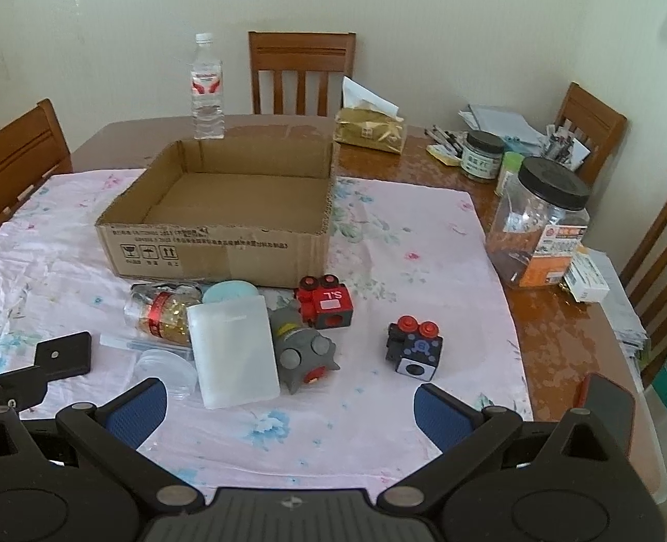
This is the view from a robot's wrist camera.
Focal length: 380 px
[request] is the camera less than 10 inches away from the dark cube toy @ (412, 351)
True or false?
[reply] false
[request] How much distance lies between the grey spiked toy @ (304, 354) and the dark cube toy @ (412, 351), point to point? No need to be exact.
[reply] 4 inches
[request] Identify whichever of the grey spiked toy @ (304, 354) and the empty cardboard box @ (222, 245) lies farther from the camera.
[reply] the empty cardboard box
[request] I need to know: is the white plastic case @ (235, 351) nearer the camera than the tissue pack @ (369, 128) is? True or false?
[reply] true
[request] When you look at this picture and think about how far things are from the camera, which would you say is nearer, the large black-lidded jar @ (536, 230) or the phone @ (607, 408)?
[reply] the phone
